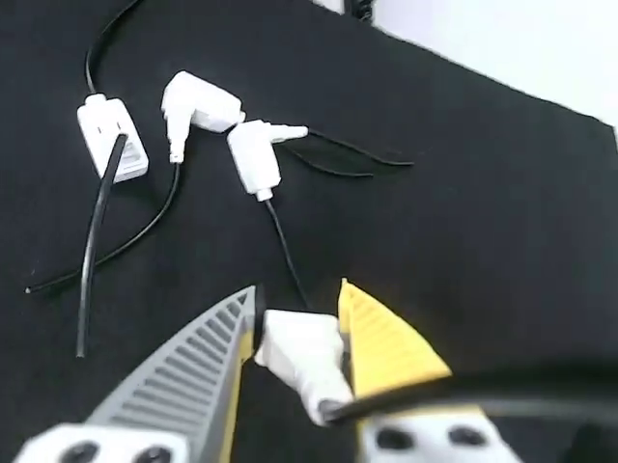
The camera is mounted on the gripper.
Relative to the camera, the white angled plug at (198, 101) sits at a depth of 303mm.
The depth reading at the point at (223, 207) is 327mm.
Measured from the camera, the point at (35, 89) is 287mm away.
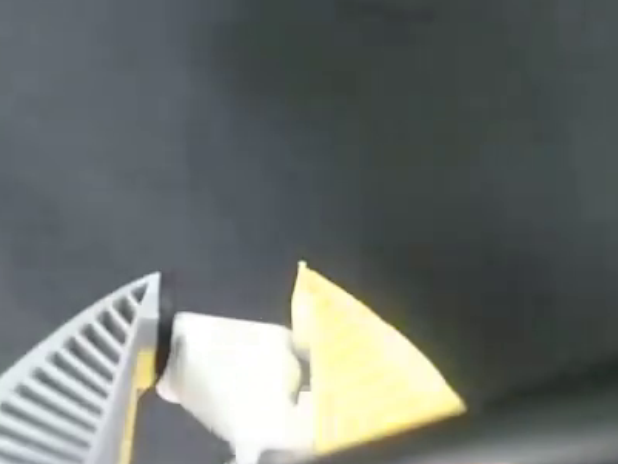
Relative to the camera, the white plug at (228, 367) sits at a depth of 111mm.
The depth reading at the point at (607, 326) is 205mm.
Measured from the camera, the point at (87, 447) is 85mm away.
